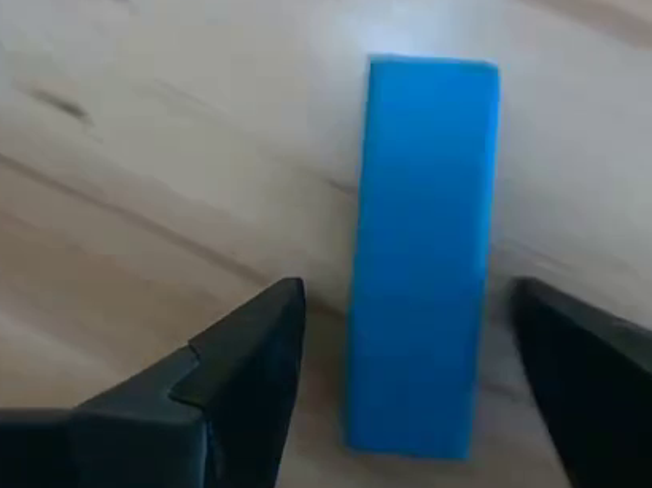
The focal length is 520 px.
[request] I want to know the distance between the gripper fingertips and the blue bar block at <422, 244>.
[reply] ~0.6 inches
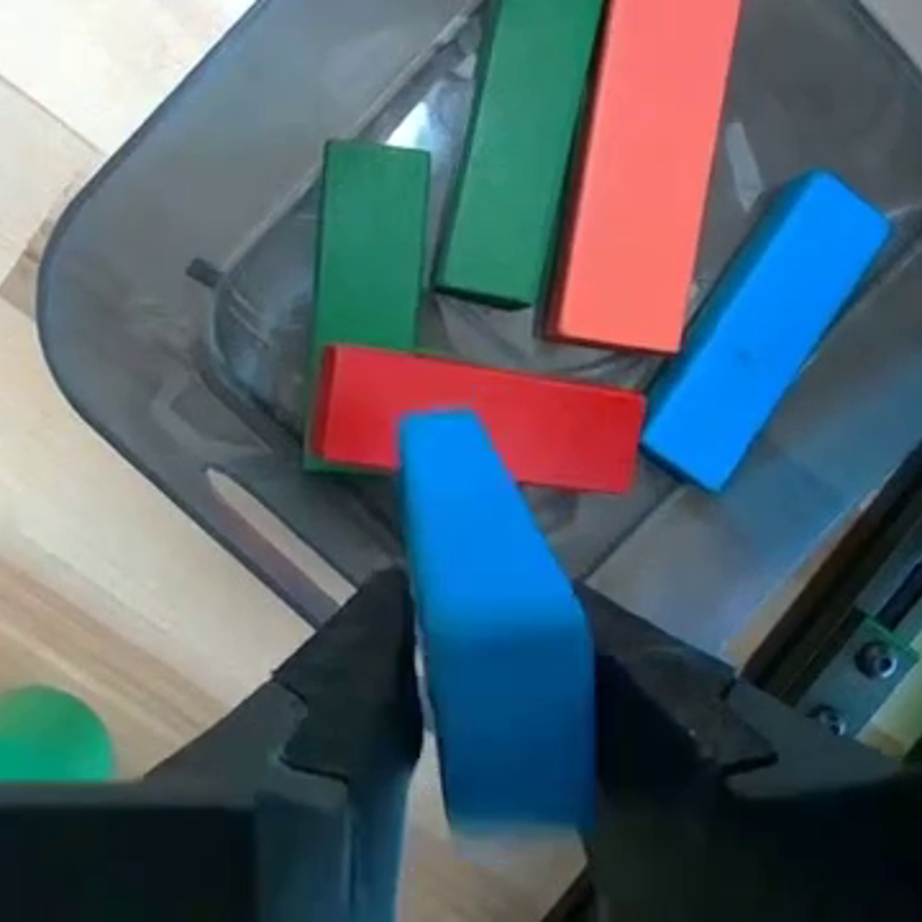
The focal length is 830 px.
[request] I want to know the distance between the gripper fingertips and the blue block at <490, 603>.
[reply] ~1.1 inches
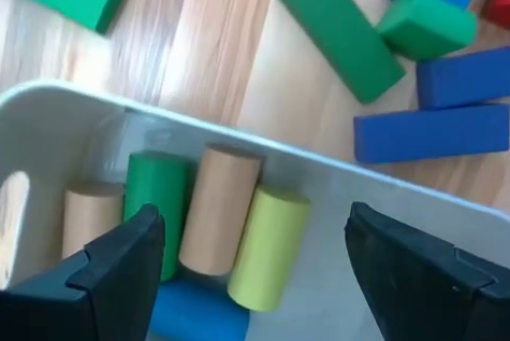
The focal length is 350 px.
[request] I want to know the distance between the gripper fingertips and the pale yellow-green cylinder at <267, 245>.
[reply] ~2.5 inches
